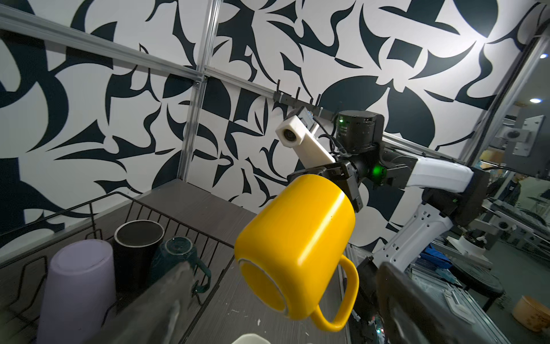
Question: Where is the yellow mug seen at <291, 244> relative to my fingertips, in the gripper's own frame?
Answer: 0.8 cm to the right; 2.3 cm down; 3.8 cm forward

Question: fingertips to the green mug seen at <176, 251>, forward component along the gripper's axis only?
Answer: 18.1 cm

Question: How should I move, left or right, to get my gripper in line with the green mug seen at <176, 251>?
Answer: left

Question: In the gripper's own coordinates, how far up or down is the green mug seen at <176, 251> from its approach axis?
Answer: 19.8 cm down

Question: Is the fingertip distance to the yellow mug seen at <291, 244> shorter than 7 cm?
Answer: yes

